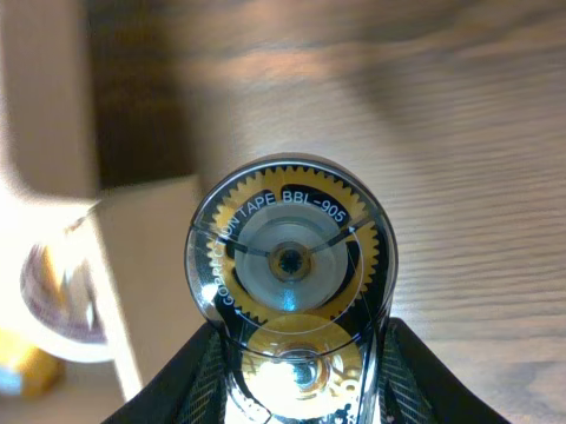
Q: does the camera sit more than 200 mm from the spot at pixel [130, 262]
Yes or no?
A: No.
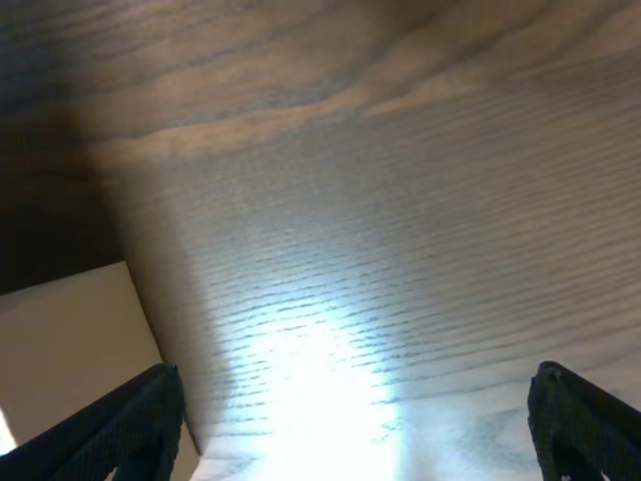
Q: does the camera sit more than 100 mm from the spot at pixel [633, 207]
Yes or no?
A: Yes.
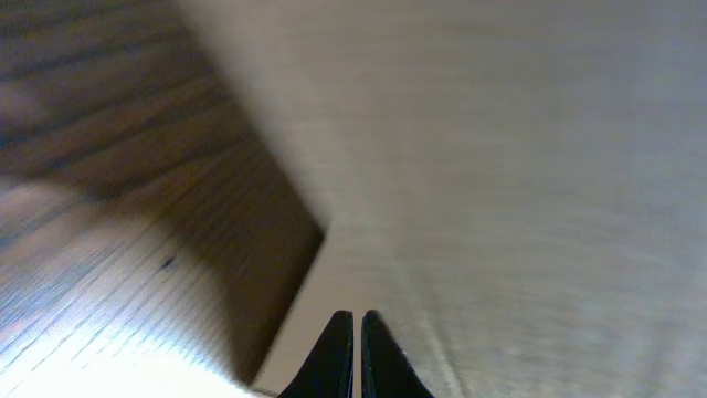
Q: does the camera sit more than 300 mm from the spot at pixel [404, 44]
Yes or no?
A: No.
